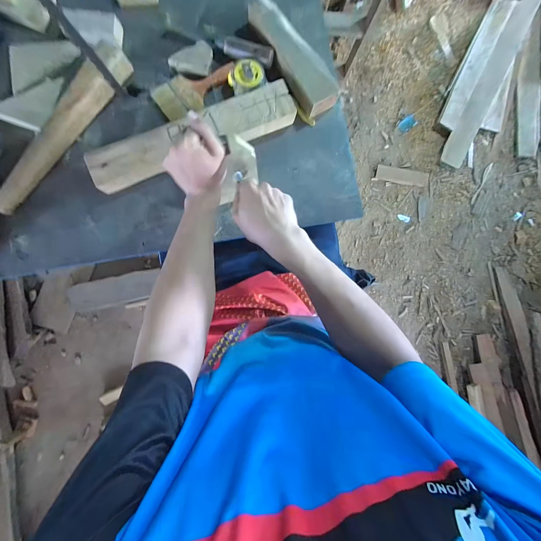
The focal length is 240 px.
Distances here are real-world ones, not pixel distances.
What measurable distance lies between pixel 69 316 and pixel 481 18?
2.632 meters

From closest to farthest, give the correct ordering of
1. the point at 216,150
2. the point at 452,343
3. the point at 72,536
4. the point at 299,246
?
the point at 72,536 → the point at 299,246 → the point at 216,150 → the point at 452,343

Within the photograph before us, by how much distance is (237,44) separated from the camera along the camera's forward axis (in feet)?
1.565

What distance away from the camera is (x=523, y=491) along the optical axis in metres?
0.176

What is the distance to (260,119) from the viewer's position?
18.38 inches

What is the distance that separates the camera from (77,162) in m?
0.470

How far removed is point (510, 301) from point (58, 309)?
227.9 centimetres

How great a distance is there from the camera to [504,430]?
1148 mm

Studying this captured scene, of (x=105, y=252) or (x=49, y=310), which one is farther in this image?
(x=49, y=310)

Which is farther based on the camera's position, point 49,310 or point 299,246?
point 49,310

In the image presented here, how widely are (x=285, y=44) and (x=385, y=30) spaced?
1.342 metres

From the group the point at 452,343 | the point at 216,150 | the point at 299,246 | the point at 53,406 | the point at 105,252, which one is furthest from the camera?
the point at 452,343

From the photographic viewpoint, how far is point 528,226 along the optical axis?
1.396 m

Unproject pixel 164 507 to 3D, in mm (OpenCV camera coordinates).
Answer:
(-73, 164, 169)

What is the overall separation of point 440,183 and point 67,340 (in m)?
2.048

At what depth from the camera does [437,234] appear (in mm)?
1353

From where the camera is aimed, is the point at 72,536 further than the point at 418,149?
No

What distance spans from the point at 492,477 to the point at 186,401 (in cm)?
27.1

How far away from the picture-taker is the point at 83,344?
1.121m

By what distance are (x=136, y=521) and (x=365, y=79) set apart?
1.793 meters

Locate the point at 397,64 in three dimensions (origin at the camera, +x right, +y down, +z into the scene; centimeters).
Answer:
(71.0, -115.2, 136.2)

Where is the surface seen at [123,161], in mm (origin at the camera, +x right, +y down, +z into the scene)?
(-270, -200, 446)

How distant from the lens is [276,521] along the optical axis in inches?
6.26
